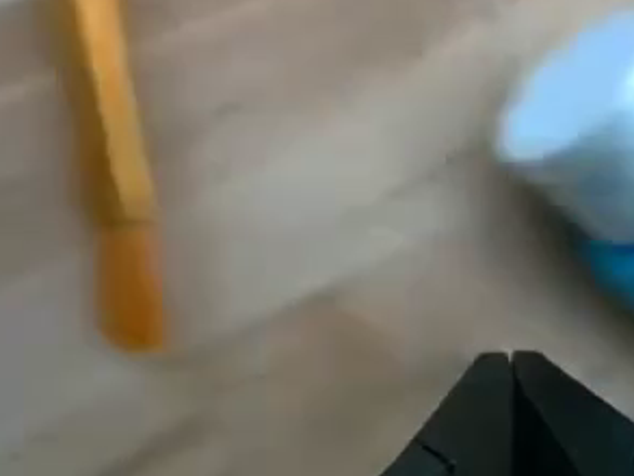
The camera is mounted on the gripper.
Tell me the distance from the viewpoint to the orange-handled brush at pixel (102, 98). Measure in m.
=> approximately 0.085 m
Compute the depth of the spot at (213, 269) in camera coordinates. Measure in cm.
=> approximately 9.7 cm
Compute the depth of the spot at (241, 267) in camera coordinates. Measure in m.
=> approximately 0.098 m
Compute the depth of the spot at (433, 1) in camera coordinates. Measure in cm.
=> approximately 10.2 cm
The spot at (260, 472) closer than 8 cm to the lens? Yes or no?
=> no
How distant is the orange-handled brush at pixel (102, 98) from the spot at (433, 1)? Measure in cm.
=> approximately 4.8 cm
